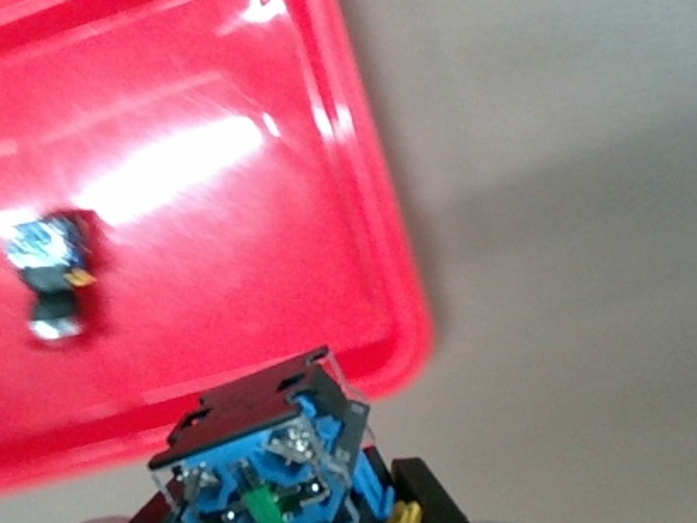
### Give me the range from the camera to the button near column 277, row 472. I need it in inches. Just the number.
5

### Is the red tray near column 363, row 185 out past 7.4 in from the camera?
yes

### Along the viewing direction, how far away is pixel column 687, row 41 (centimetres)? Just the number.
35

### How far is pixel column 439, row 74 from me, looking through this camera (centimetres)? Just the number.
36

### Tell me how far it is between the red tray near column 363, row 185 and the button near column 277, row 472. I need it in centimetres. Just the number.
24

